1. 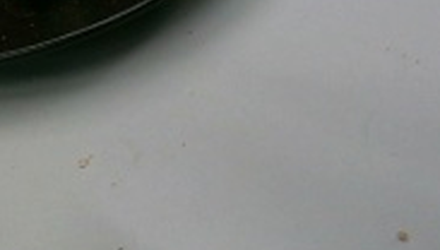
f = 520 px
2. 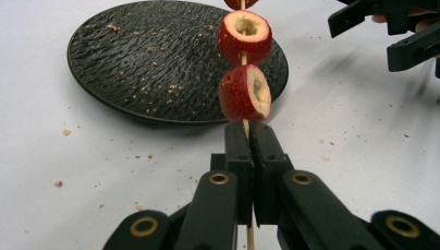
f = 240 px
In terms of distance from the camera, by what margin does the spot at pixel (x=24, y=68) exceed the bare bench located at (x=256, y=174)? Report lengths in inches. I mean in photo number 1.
~1.6 in

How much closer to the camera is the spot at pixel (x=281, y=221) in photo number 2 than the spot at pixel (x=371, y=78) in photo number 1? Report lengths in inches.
3.9 in

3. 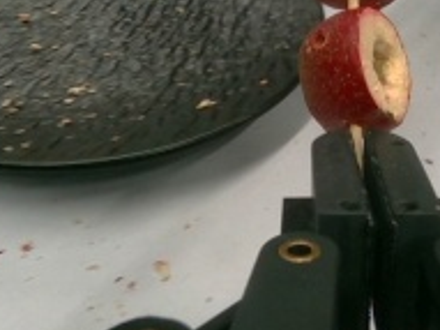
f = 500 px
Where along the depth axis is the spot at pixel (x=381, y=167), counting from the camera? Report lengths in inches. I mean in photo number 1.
~5.9 in

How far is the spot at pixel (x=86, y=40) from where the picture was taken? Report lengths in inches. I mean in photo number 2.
~8.7 in

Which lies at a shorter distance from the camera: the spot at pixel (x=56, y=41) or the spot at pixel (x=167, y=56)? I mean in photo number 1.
the spot at pixel (x=56, y=41)

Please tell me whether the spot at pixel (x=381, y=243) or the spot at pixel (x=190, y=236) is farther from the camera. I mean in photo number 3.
the spot at pixel (x=190, y=236)

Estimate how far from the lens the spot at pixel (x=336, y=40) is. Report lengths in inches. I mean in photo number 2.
~14.0 in

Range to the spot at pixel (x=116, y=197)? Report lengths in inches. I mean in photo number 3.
~7.7 in

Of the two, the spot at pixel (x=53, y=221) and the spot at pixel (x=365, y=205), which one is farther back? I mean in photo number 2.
the spot at pixel (x=365, y=205)

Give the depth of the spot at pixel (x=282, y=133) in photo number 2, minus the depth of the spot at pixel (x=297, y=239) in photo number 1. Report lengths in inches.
2.9 in

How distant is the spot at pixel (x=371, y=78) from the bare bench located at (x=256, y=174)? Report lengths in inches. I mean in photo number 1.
~2.0 in

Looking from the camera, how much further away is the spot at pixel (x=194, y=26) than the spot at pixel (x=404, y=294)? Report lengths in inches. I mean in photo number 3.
~7.1 in

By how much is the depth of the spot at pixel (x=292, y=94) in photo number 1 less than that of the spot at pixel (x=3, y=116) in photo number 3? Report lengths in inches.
1.3 in

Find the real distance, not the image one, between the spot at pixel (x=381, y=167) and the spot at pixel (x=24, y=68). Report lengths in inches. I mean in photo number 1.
~5.0 in

